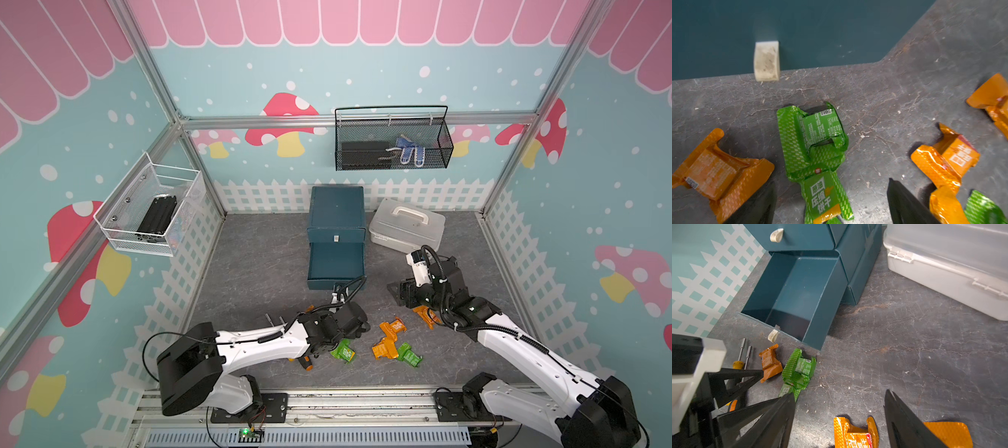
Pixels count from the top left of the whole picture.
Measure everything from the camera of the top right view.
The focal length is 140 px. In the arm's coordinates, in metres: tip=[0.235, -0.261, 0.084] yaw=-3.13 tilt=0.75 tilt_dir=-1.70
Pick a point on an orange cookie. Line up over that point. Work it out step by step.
Orange cookie: at (715, 170)
Going straight down, the gripper lands at: (822, 177)
Gap right in the picture ~ -0.108 m
Gap up in the picture ~ 0.008 m
Picture right, in the arm's axes = (cos(yaw), sin(yaw)) = (cos(-3.13), sin(-3.13)) = (-1.000, -0.012)
Picture up, in the arm's axes = (-sin(yaw), cos(yaw)) = (0.012, -1.000)
Move = gap right * picture right + gap up * picture up = -0.108 * (-1.000, -0.012) + 0.008 * (0.012, -1.000) = (0.108, -0.007) m
Goal = tip + move = (0.235, -0.261) + (0.108, -0.007) = (0.343, -0.268) m
Length of the move = sqrt(0.108**2 + (-0.007)**2) = 0.108 m
Already lined up (within 0.02 m)? 0.108 >= 0.02, so no
